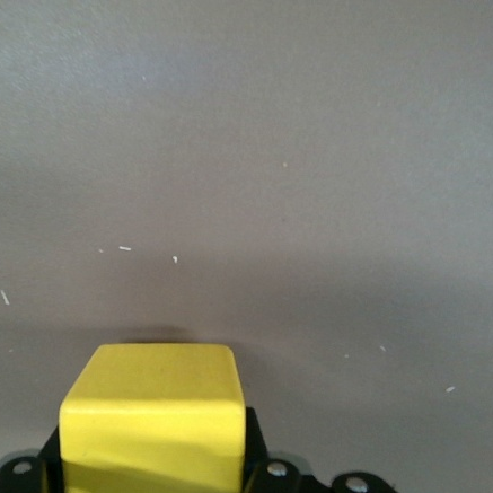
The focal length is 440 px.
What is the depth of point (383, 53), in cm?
15.5
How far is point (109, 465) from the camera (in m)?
0.118
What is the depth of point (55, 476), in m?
0.125
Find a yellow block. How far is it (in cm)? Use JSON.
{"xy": [153, 412], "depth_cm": 11.6}
